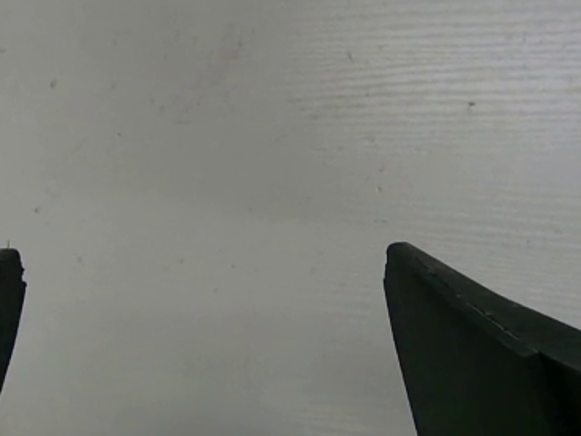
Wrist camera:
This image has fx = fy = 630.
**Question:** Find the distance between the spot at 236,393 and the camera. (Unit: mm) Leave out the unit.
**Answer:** 291

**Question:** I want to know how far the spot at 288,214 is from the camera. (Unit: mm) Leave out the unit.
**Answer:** 286

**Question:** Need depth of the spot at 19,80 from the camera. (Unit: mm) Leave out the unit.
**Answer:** 302

